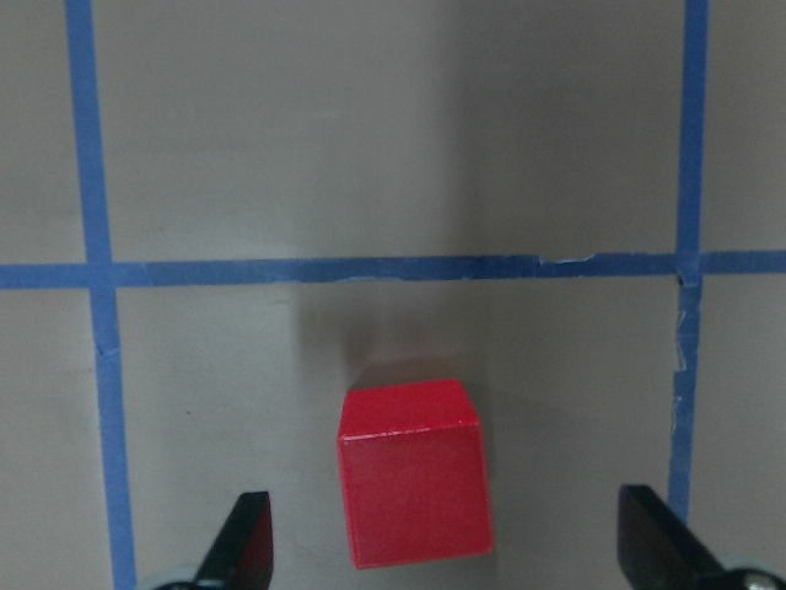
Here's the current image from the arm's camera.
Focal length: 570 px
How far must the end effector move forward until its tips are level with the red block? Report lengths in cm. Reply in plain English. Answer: Approximately 2.9 cm.
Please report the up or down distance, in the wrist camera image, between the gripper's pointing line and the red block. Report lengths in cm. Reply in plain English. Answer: 0.6 cm up.
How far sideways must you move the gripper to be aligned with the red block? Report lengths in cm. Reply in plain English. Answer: 0.8 cm left, roughly.
